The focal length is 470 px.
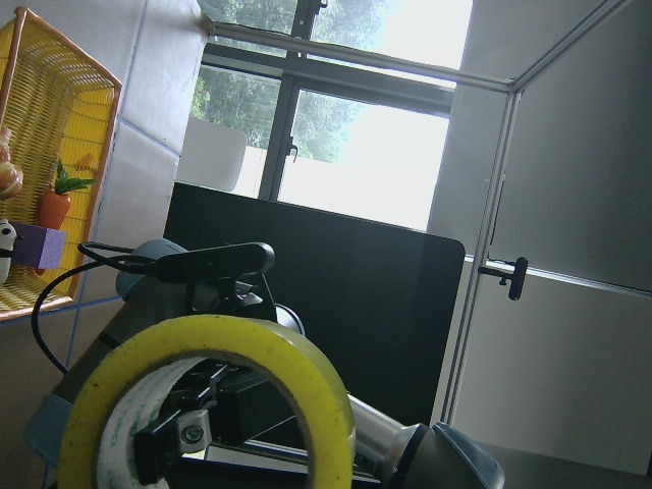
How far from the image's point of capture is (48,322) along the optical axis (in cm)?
87.3

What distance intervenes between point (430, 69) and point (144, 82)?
73.5cm

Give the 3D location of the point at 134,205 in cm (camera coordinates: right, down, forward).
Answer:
(-46.6, -10.2, 115.4)

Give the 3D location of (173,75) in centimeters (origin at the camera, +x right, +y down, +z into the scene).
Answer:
(-39.1, -43.9, 121.3)

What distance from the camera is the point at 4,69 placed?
22.40 inches

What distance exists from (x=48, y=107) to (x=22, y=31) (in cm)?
15.5

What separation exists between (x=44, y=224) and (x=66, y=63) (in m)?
0.254

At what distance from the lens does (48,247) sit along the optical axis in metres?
0.698

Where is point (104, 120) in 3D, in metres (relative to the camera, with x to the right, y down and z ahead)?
(-0.387, -0.220, 0.824)

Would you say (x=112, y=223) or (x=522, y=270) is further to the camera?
(x=522, y=270)

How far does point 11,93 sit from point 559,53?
1.052 metres

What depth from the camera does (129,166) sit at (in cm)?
107.8

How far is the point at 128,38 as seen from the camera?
3.137 ft

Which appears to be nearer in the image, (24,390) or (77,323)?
(24,390)

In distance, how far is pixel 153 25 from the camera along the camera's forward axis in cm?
104.6

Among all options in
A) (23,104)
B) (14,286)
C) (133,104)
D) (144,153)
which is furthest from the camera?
(144,153)

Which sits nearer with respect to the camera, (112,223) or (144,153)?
(112,223)

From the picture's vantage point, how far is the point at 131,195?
3.681ft

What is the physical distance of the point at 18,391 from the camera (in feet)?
2.692

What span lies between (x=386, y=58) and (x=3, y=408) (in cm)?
117.3

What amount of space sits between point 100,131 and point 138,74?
0.870 feet

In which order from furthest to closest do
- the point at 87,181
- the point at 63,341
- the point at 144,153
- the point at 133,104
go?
the point at 144,153
the point at 133,104
the point at 63,341
the point at 87,181

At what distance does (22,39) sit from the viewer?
0.620m
